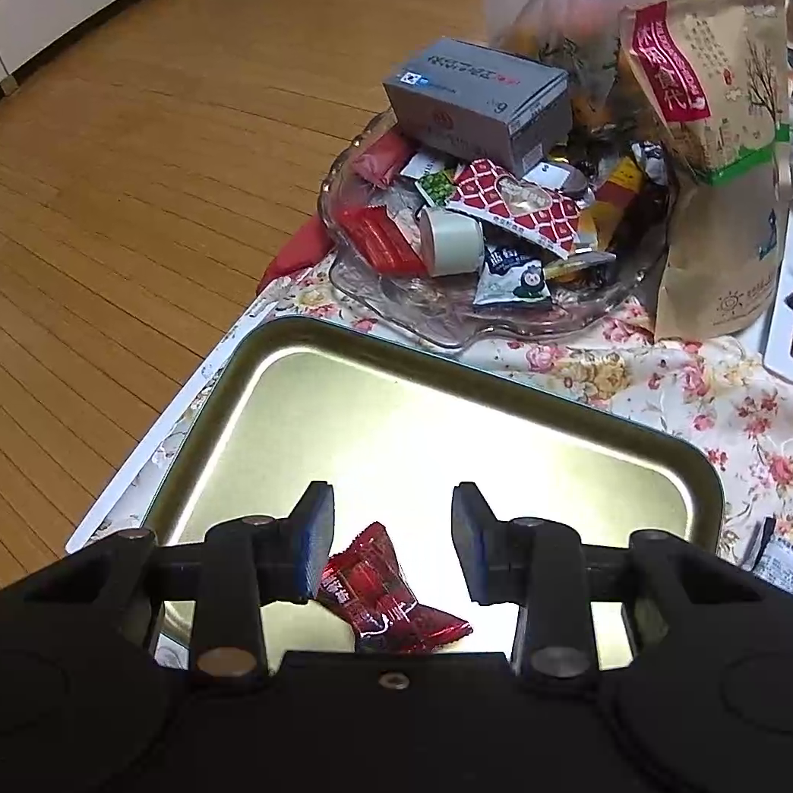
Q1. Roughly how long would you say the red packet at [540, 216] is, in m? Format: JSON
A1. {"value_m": 0.086}

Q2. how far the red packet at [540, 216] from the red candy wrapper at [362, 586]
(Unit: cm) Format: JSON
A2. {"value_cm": 24.2}

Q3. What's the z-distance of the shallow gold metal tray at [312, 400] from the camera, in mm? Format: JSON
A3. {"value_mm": 336}

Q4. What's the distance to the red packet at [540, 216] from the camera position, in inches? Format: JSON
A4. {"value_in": 13.5}

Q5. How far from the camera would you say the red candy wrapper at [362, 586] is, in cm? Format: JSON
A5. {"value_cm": 25.8}

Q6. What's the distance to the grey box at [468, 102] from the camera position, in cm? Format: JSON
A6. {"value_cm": 34.4}

